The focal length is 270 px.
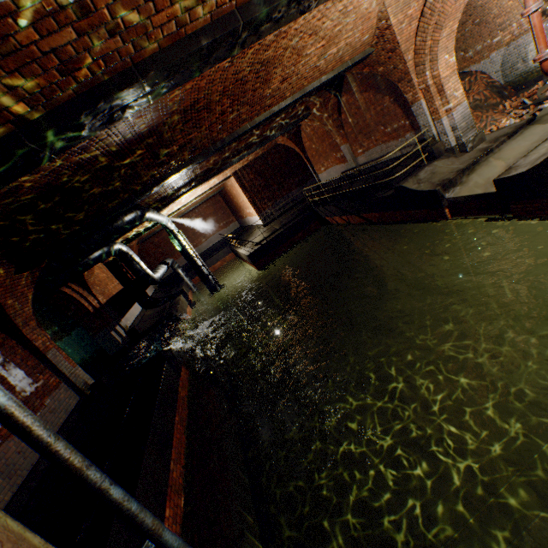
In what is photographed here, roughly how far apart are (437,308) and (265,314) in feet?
38.0

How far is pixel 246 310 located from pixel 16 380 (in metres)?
17.7

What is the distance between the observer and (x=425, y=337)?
1034cm

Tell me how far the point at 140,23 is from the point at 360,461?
33.9ft

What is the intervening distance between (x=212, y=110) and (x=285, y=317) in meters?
12.8

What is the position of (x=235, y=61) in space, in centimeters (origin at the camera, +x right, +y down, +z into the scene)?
(-65, -358, 461)

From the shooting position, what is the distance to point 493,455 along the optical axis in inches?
255

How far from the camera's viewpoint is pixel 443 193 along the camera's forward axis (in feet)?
27.3

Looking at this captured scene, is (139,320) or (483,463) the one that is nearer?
(483,463)

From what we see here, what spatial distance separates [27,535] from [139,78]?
3507 mm

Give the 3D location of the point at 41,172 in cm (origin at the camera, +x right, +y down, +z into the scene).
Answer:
(-347, -152, 409)

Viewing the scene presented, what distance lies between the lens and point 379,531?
6.45 meters

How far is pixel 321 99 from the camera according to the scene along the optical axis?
40.2 feet

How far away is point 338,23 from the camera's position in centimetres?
611

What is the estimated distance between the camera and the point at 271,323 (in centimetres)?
1828

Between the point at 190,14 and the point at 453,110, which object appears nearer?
the point at 190,14

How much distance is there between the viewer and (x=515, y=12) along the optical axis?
32.7ft

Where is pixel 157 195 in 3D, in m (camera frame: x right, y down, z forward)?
(-4.65, -3.12, 10.91)

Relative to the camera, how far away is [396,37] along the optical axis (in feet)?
26.1

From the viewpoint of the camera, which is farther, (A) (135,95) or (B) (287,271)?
(B) (287,271)

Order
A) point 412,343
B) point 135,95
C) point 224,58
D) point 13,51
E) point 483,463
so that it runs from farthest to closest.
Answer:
point 412,343 > point 483,463 > point 224,58 > point 135,95 > point 13,51

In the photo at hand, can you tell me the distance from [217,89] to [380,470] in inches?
404

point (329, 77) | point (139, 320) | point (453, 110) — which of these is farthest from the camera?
point (139, 320)
